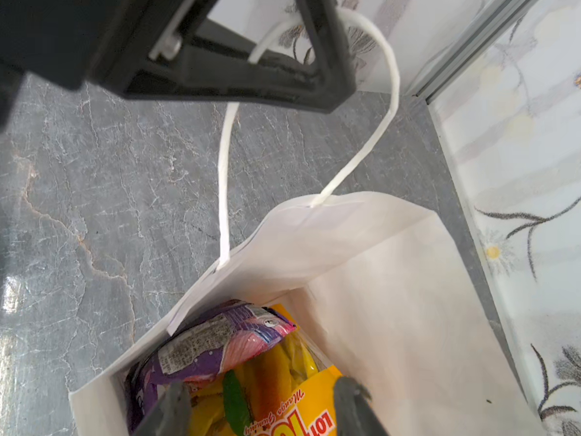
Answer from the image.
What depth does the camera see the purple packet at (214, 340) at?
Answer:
254 mm.
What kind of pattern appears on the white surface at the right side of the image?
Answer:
It bears a botanical pattern of flowers and dark, slender stems.
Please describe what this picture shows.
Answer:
A white paper bag with a white cord handle, holding colourful packaged items, stands on a grey floor beneath a black gripper.
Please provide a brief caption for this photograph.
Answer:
Open white bag containing colourful packets
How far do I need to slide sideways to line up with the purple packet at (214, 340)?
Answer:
31 mm left.
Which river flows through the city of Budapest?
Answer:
The Danube
